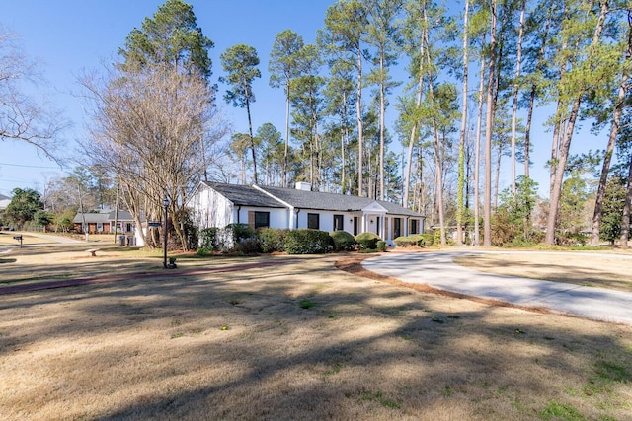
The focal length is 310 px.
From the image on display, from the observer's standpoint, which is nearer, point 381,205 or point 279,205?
point 279,205

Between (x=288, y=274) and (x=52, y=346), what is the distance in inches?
233

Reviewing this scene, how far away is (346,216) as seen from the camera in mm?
23203

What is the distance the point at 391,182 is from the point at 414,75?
24.0 meters

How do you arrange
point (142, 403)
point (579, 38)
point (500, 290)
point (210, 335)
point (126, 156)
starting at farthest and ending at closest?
1. point (579, 38)
2. point (126, 156)
3. point (500, 290)
4. point (210, 335)
5. point (142, 403)

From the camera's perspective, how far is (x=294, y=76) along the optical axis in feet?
96.6

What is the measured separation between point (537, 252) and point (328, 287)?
14340mm

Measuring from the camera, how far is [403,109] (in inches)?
1057

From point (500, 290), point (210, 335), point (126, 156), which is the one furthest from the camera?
point (126, 156)

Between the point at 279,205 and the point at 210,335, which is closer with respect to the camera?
the point at 210,335

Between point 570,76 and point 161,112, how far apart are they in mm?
21888

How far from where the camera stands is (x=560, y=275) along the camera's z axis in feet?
28.1

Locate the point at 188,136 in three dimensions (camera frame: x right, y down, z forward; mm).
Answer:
(-6639, -3845, 16266)

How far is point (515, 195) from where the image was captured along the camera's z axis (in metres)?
22.7

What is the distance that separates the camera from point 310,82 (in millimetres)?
30391

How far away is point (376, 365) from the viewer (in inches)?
120

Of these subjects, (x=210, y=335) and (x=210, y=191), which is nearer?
(x=210, y=335)

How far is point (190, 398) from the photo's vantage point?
7.95 ft

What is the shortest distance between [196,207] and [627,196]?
28628 mm

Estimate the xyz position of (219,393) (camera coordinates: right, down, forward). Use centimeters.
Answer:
(-77, 146, 249)

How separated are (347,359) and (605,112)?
1013 inches

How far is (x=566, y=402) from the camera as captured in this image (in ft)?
7.95

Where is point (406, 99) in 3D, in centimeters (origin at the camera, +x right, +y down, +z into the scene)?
(714, -881, 2475)
